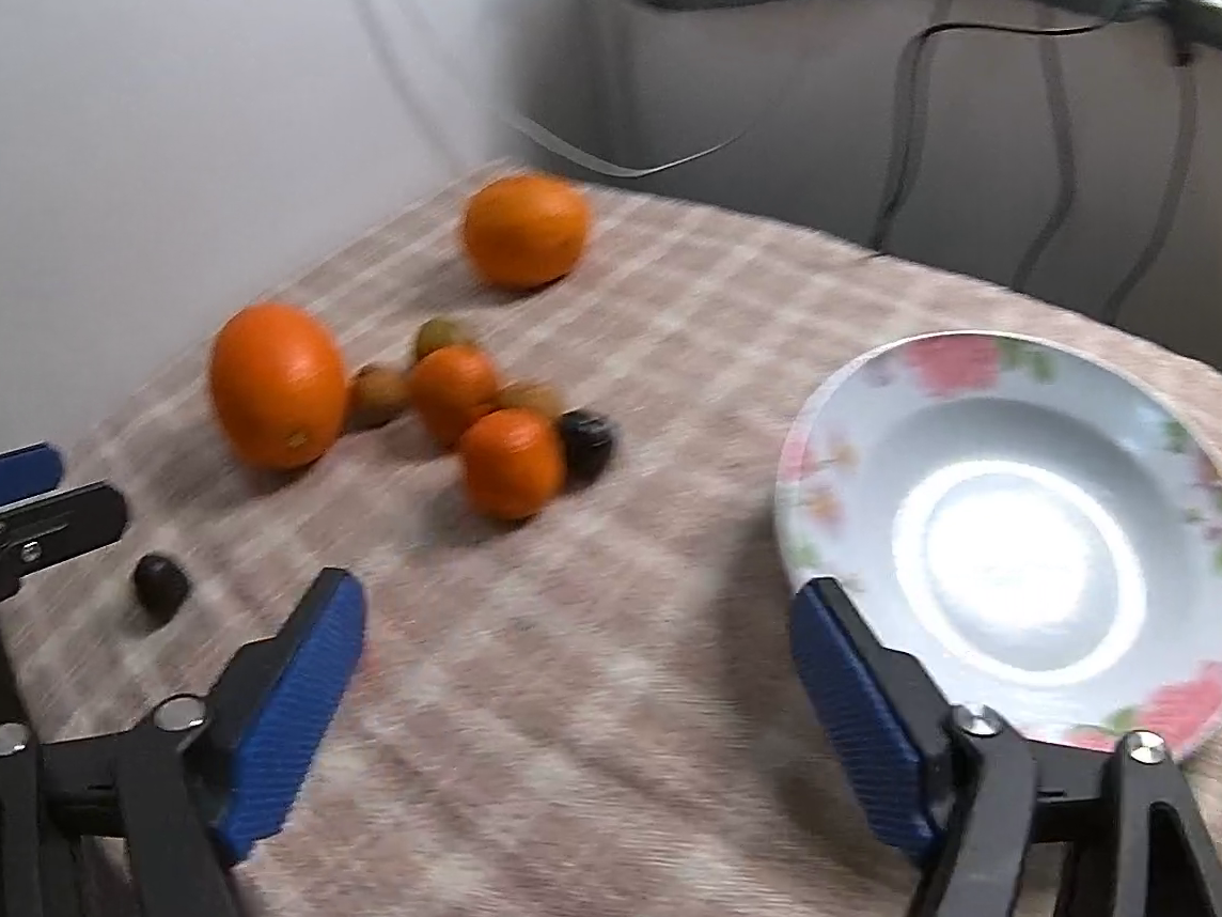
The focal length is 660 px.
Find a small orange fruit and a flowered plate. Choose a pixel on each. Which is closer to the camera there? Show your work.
Small orange fruit: pixel (511, 454), depth ≈ 21.9 cm
Flowered plate: pixel (1015, 512), depth ≈ 19.1 cm
Compare the depths: 19.1 < 21.9
Closer: flowered plate
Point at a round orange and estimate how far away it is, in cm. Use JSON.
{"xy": [279, 377], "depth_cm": 24.1}
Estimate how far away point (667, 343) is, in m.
0.302
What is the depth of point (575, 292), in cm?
34.9
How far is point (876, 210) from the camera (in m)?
0.460
